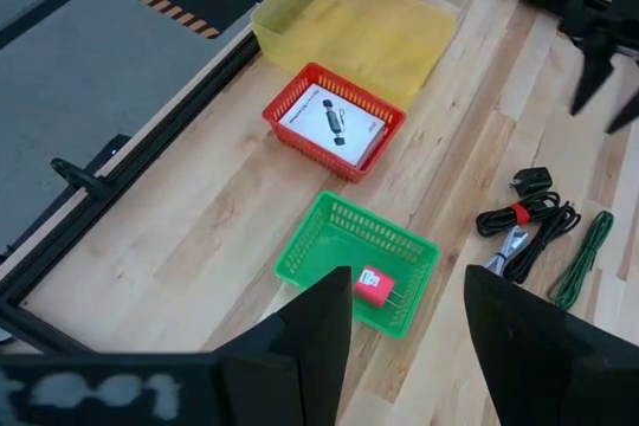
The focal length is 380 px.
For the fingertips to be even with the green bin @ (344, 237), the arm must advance 0.348m.
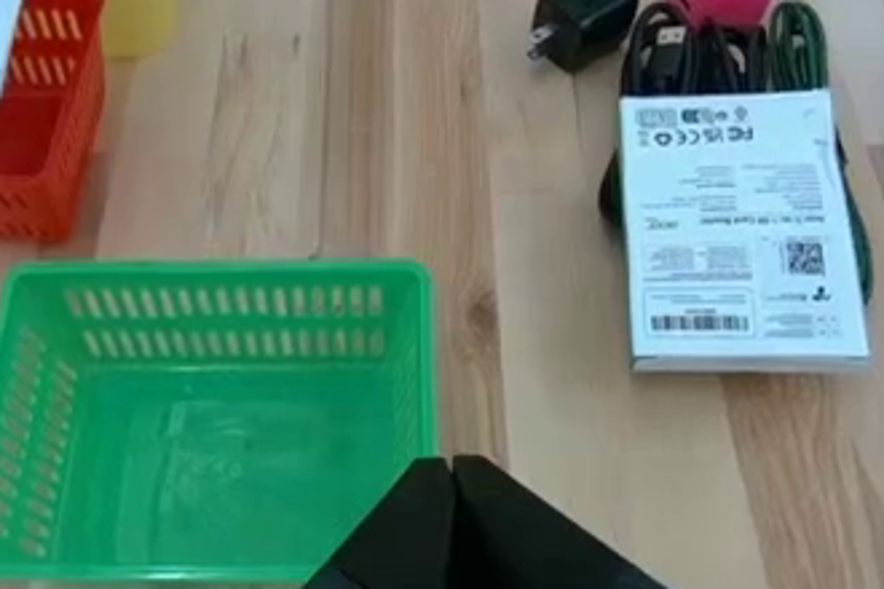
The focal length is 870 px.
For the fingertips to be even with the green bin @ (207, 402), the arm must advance 0.219m.
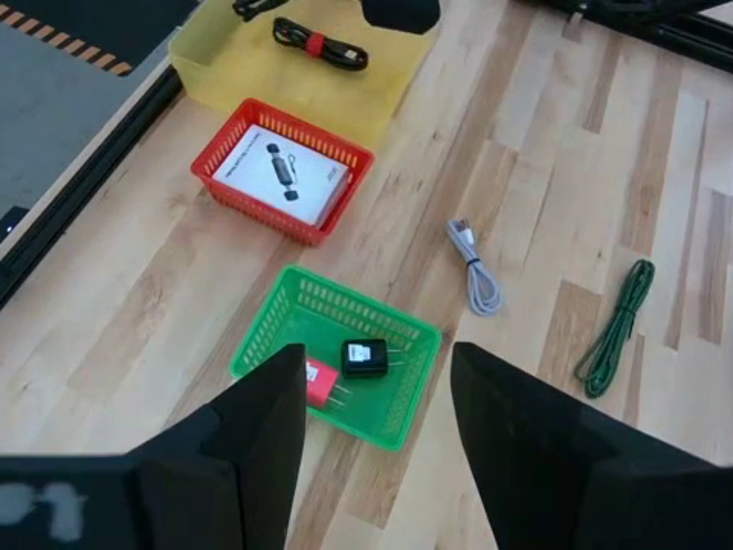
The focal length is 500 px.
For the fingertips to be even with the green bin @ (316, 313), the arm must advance 0.347m.
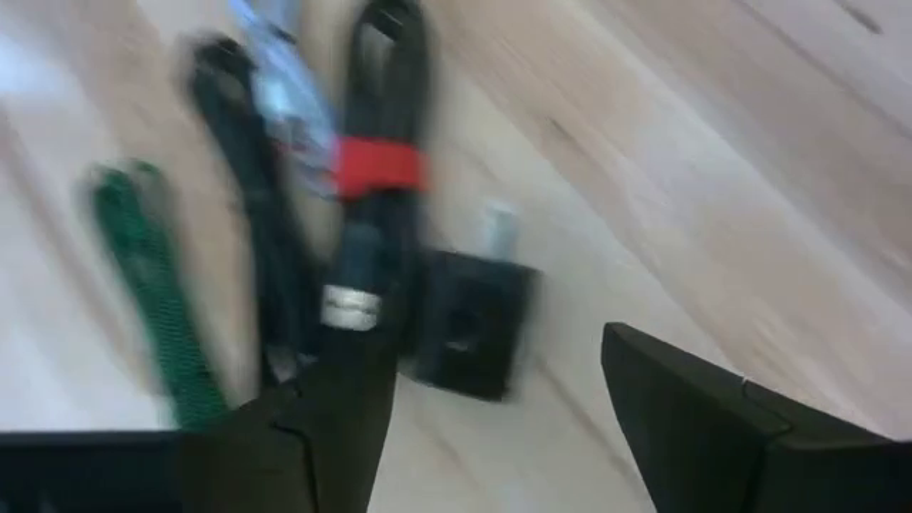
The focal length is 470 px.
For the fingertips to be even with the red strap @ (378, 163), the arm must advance 0.053m.
